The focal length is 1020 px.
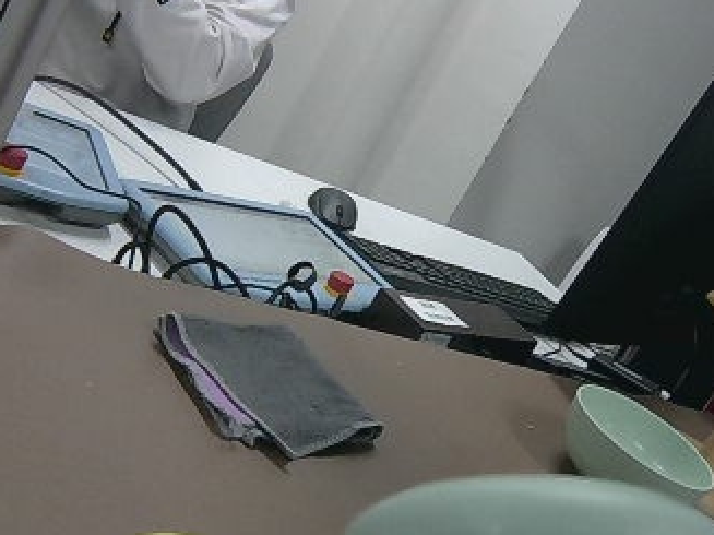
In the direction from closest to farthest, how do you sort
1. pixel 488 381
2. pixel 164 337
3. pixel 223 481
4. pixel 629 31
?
pixel 223 481
pixel 164 337
pixel 488 381
pixel 629 31

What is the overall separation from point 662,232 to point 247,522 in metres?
0.653

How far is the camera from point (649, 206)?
1.007m

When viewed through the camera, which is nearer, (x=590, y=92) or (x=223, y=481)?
(x=223, y=481)

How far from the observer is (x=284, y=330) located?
75.8cm

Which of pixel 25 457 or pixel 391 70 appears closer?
pixel 25 457

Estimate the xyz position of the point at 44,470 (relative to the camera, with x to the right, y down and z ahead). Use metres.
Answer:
(-0.150, 0.098, 0.506)

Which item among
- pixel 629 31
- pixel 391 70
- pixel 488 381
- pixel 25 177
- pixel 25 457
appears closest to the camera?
pixel 25 457

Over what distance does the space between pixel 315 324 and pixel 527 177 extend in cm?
187.5

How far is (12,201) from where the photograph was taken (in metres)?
0.991

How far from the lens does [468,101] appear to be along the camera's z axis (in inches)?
102.17

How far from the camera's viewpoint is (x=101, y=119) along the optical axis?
4.462 feet

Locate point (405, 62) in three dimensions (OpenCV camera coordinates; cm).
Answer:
(13.0, -55.2, 272.7)

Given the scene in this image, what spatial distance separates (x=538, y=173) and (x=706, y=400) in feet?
4.881

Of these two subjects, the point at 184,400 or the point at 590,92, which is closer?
the point at 184,400

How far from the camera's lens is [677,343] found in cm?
126.2

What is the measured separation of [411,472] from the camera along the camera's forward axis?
69.1cm

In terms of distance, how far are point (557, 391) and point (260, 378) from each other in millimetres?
404

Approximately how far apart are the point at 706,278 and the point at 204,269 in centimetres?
58.9

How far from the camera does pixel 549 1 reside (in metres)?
2.457

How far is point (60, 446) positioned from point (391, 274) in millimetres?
799

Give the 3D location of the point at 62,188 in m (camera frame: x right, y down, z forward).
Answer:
(-0.281, -0.076, 1.006)

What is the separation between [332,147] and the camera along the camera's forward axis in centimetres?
284.8
